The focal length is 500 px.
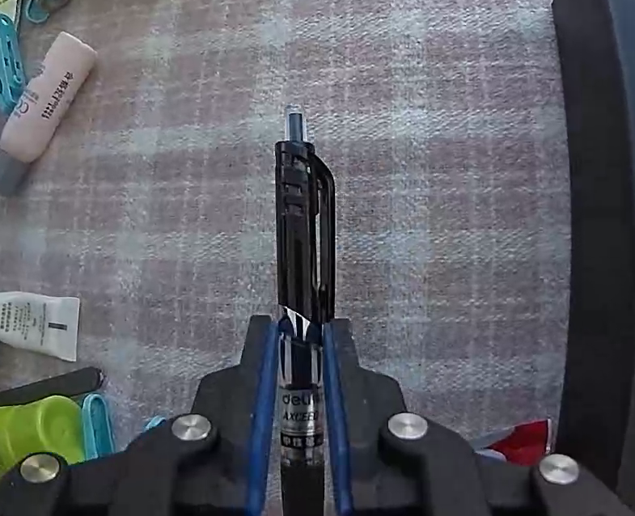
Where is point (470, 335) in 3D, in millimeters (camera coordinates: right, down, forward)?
(47, 24, 148)

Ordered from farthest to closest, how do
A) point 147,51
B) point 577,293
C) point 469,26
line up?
point 147,51 → point 469,26 → point 577,293

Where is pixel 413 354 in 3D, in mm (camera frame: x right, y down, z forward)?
(30, 30, 150)

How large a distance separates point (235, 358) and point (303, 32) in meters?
0.117

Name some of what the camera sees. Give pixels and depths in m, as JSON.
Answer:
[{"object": "black open container", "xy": [606, 149], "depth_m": 0.117}, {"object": "black click pen", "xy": [302, 213], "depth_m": 0.125}]

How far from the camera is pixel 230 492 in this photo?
72mm

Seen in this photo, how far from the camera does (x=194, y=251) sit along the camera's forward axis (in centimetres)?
16.7

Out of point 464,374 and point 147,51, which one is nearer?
point 464,374

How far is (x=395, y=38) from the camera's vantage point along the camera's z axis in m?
0.162

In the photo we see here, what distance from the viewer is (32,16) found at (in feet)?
0.627

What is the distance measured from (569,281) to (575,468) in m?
0.088

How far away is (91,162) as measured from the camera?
0.179 m

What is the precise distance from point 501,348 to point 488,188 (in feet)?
0.166

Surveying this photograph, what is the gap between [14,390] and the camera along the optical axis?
0.175m

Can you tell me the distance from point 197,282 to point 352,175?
0.063 m

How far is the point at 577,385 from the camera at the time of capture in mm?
130

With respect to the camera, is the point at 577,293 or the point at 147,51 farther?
the point at 147,51

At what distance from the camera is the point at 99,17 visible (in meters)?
0.188
